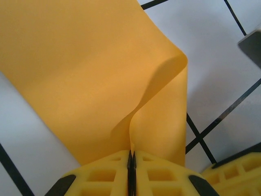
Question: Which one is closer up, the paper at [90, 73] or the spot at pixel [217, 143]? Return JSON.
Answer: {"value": "paper at [90, 73]"}

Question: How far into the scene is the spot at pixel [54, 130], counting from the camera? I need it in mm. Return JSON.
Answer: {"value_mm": 85}

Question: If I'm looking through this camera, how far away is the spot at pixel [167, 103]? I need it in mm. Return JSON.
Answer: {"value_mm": 104}

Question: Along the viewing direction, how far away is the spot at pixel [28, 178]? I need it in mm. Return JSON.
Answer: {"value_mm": 78}

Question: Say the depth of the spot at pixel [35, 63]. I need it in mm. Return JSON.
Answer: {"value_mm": 87}

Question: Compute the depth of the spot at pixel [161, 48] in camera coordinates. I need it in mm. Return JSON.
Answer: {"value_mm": 115}

